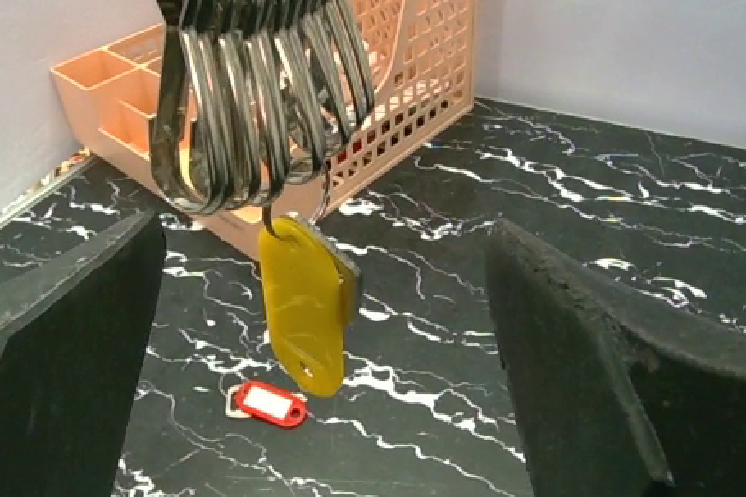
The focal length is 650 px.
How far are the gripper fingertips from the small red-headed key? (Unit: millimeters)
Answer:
approx. 308 millimeters
